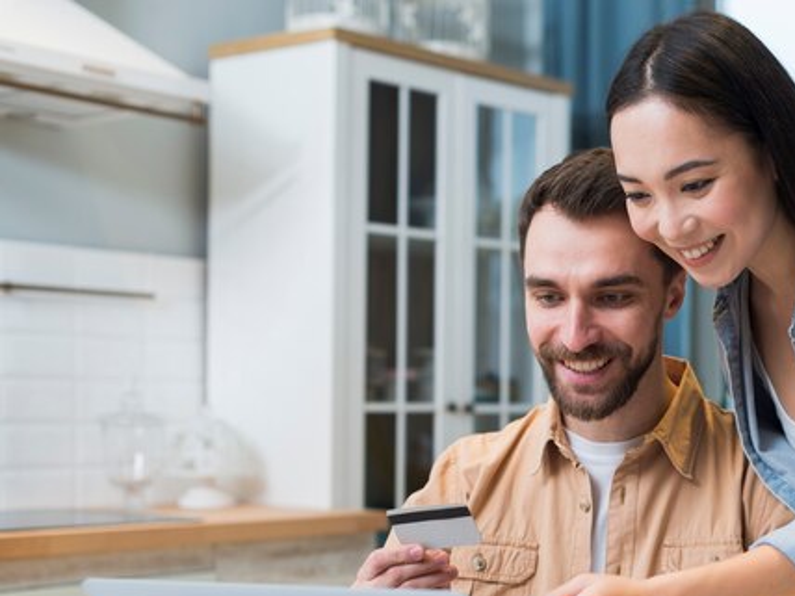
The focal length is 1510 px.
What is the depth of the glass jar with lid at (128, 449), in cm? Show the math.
Endpoints: (129, 390), (140, 509)
True span ≈ 27.7 cm
Apparent span = sqrt((140 - 129)^2 + (509 - 390)^2) = 120 px
Depth = focal length * true span / apparent span = 1510 * 27.7 / 120 = 348.6 cm
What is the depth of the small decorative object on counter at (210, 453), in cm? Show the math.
Endpoints: (205, 408), (205, 510)
True span ≈ 23.7 cm
Apparent span = 510 - 408 = 102 px
Depth = focal length * true span / apparent span = 1510 * 23.7 / 102 = 350.9 cm
